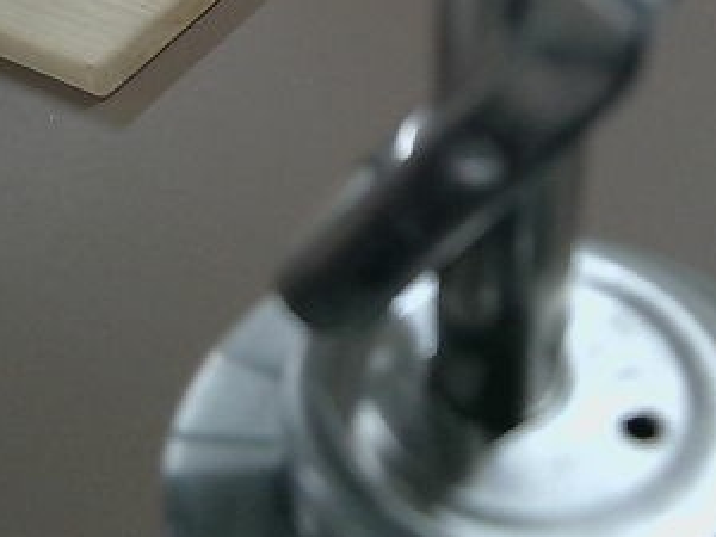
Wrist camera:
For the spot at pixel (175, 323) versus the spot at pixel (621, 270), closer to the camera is the spot at pixel (621, 270).
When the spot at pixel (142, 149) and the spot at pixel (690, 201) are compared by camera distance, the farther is the spot at pixel (142, 149).
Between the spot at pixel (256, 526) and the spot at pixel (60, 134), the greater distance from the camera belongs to the spot at pixel (60, 134).
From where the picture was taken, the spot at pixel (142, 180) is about 41.0 centimetres away.
